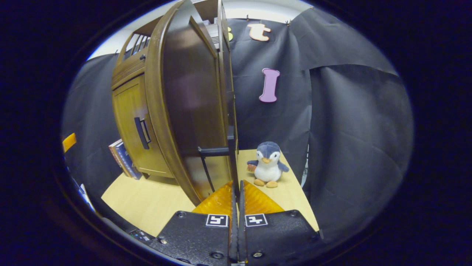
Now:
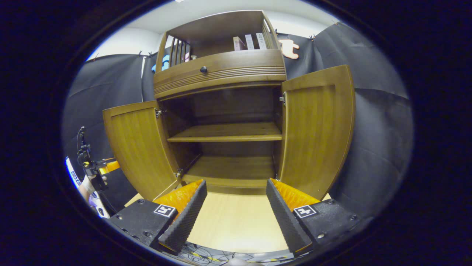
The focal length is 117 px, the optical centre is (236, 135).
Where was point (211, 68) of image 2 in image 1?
[150, 53]
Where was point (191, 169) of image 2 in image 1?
hidden
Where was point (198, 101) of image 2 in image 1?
hidden
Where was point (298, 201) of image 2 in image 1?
on the gripper
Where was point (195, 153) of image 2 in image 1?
hidden
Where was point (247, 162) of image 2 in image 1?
hidden
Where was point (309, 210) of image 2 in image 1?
on the gripper
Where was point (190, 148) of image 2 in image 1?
hidden
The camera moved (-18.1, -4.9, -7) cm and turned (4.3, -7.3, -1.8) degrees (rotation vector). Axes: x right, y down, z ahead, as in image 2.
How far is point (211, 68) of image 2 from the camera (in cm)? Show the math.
Match in image 1: (150, 53)
Lens distortion: too large to triangulate
Estimated depth ≈ 36.0 cm
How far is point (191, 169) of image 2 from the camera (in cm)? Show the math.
Match in image 1: hidden, so can't triangulate
Estimated depth ≈ 70.0 cm
